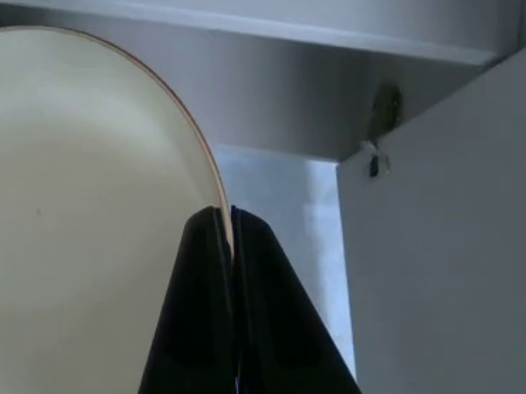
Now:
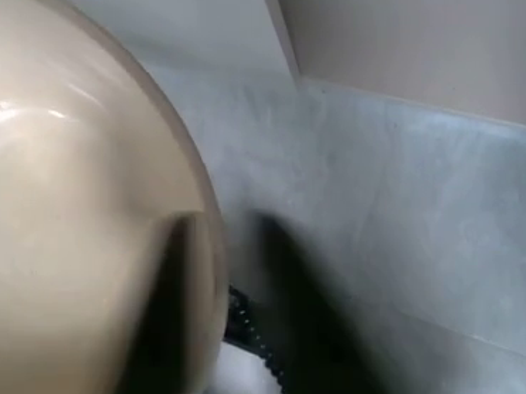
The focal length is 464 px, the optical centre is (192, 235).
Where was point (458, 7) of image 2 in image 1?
[165, 61]
